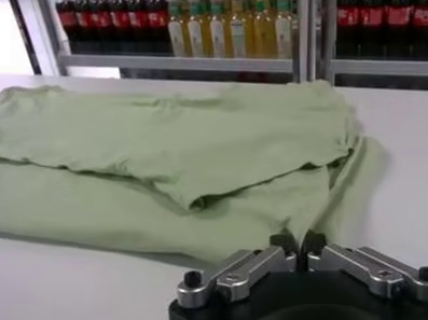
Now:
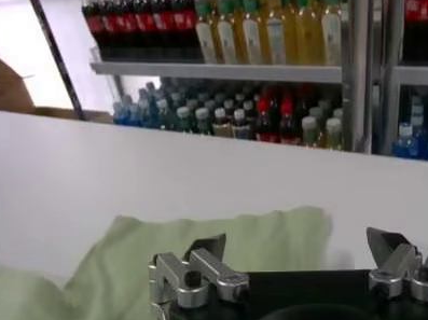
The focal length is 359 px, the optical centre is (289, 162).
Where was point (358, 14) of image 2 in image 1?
[301, 20]
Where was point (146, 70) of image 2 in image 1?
[116, 62]
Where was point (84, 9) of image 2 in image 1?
[58, 5]
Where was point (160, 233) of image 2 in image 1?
[204, 116]
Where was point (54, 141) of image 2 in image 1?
[90, 87]
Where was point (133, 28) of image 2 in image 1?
[107, 24]
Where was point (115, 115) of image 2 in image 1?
hidden
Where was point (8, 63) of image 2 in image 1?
out of view
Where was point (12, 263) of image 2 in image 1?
[113, 131]
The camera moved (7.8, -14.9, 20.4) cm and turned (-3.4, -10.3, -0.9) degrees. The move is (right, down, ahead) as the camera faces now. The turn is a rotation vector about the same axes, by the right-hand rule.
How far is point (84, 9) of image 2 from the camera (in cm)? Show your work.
Same point in image 1: (58, 5)
Lens distortion: small
With the camera's turn undone = (58, 5) rotated by (3.4, 10.3, 0.9) degrees = (138, -8)
Disparity in x = 138 - 84 = 54 px
Pixels from centre = 138 - 289 = -151 px
Depth = (focal length * move right - pixels from centre * move ahead) / disparity = (359 * 7.8 - (-151) * 20.4) / 54 = (2800.2 - (-3080.4)) / 54 = 5880.6 / 54 = 108.9 cm
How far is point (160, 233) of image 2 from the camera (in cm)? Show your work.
Same point in image 1: (204, 116)
Lens distortion: small
With the camera's turn undone = (204, 116) rotated by (3.4, 10.3, 0.9) degrees = (270, 95)
Disparity in y = 95 - 233 = -138 px
Pixels from centre = 95 - 162 = -67 px
Depth = (focal length * move down - pixels from centre * move ahead) / disparity = (359 * (-14.9) - (-67) * 20.4) / (-138) = (-5349.1 - (-1366.8)) / (-138) = -3982.3 / (-138) = 28.9 cm
